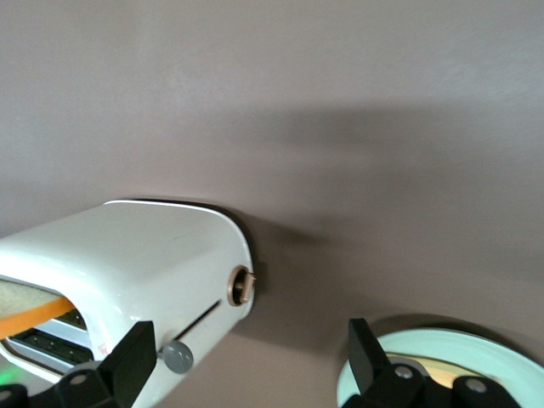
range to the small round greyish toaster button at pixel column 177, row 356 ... 22.3 cm
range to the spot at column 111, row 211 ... 36.5 cm
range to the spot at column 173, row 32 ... 33.0 cm
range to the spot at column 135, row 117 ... 37.9 cm
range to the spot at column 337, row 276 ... 32.2 cm
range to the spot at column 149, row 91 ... 36.2 cm
